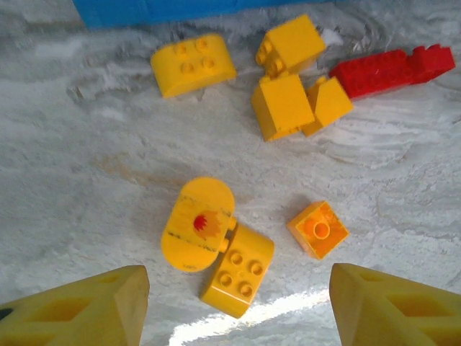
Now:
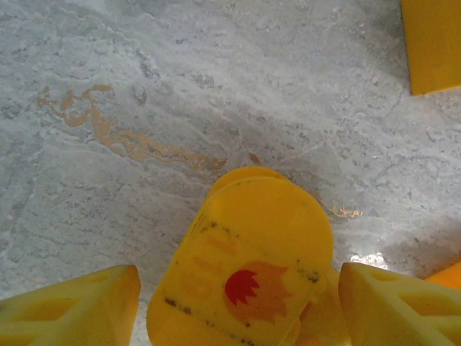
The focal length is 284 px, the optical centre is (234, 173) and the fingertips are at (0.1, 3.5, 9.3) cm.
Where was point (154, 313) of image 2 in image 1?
[164, 241]
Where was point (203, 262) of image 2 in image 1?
[182, 213]
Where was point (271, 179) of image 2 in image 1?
[207, 178]
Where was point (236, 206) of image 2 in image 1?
[194, 189]
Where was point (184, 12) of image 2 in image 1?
[160, 117]
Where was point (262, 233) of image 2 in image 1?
[205, 198]
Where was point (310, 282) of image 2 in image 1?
[227, 217]
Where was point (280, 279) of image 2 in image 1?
[215, 217]
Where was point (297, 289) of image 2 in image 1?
[223, 220]
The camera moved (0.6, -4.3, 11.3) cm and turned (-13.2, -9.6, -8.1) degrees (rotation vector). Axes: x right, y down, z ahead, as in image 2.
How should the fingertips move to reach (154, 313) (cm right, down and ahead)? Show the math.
Same point in image 1: (164, 241)
Lens distortion: small
Corrected for the turn = (164, 241) rotated by (13.2, 9.6, 8.1) degrees = (210, 167)
Parallax in y = 167 − 313 = -146 px
Pixels from centre = 167 − 173 = -6 px
Depth = (focal length × move down − pixels from centre × move ahead) / parallax = (284 × (-4.3) − (-6) × 11.3) / (-146) = (-1221.2 − (-67.8)) / (-146) = -1153.4 / (-146) = 7.9 cm
Right of the camera = (x − centre x) × depth / focal length = (154 − 234) × 7.9 / 284 = -2.2 cm
Down from the camera = (y − centre y) × depth / focal length = (313 − 173) × 7.9 / 284 = 3.9 cm
From the fingertips = (right, down, depth) − fingertips = (-2.2, 3.9, 7.9) − (0.1, 3.5, 9.3) = (-2.3, 0.4, -1.4) cm
Between the fingers? maybe
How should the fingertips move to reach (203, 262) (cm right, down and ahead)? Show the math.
Same point in image 1: (182, 213)
Lens distortion: small
Corrected for the turn = (182, 213) rotated by (13.2, 9.6, 8.1) degrees = (230, 143)
Parallax in y = 143 − 262 = -119 px
Pixels from centre = 143 − 173 = -30 px
Depth = (focal length × move down − pixels from centre × move ahead) / parallax = (284 × (-4.3) − (-30) × 11.3) / (-119) = (-1221.2 − (-339)) / (-119) = -882.2 / (-119) = 7.4 cm
Right of the camera = (x − centre x) × depth / focal length = (203 − 234) × 7.4 / 284 = -0.8 cm
Down from the camera = (y − centre y) × depth / focal length = (262 − 173) × 7.4 / 284 = 2.3 cm
From the fingertips = (right, down, depth) − fingertips = (-0.8, 2.3, 7.4) − (0.1, 3.5, 9.3) = (-0.9, -1.2, -1.9) cm
Between the fingers? no
